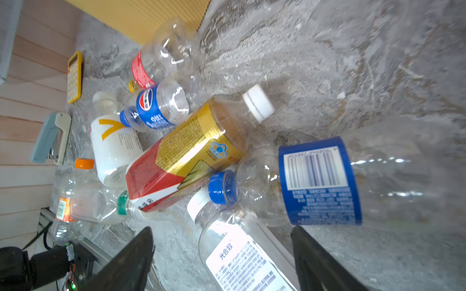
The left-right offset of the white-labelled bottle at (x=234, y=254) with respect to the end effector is 15 millimeters to the right.
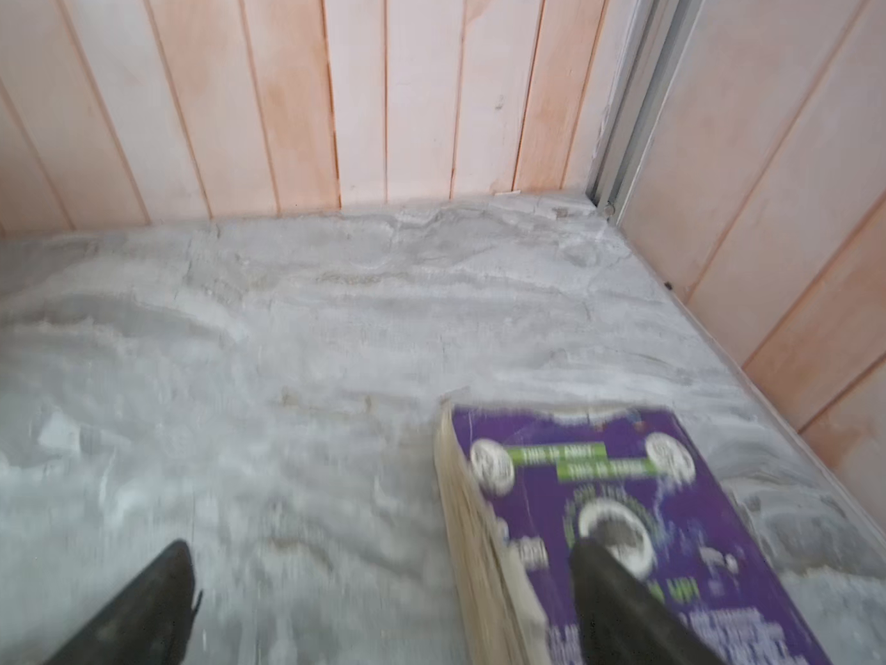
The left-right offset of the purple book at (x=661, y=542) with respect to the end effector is 120 millimeters to the right.
